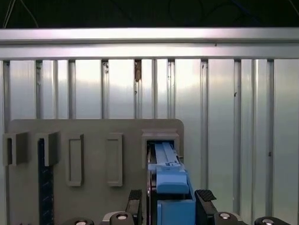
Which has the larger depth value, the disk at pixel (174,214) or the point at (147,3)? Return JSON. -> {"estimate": "point at (147,3)"}
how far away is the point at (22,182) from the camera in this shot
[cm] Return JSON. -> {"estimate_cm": 28.2}
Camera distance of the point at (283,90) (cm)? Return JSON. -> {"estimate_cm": 27.7}
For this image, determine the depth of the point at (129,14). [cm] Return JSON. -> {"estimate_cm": 110.6}
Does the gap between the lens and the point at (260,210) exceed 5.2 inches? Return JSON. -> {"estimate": true}
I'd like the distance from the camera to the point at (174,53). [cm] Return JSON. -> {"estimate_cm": 27.9}
